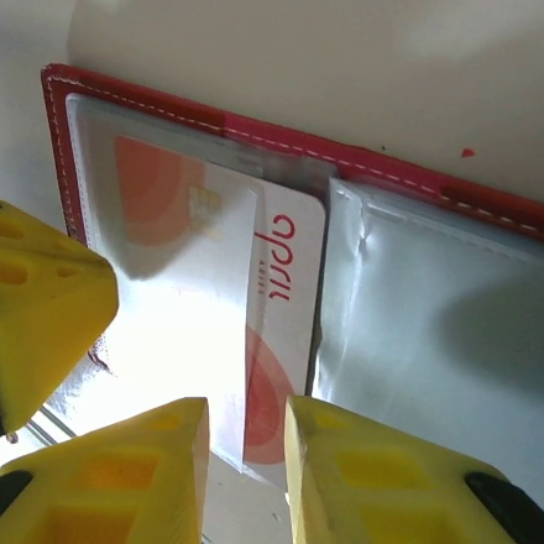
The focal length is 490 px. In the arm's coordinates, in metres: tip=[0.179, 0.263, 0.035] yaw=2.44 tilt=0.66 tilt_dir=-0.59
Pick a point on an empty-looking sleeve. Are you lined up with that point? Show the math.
Empty-looking sleeve: at (466, 371)
Spot straight below the gripper: (305, 360)
Error right in the image ≈ 0.031 m
Error up in the image ≈ 0.016 m (measured in the arm's xy plane; from this camera angle, the point appears below the landing spot)
Image right, in the arm's axes = (cos(yaw), sin(yaw)) = (cos(2.44), sin(2.44)) = (-0.764, 0.645)
Image up, in the arm's axes = (-sin(yaw), cos(yaw)) = (-0.645, -0.764)
Move = error right × image right + error up × image up = 0.031 × (-0.764, 0.645) + 0.016 × (-0.645, -0.764) = (-0.034, 0.008) m
Goal = tip + move = (0.179, 0.263) + (-0.034, 0.008) = (0.145, 0.271) m
Distance to move = √((-0.034)² + 0.008²) = 0.035 m
Lined up (within 0.02 m)? 0.035 ≥ 0.02, so no
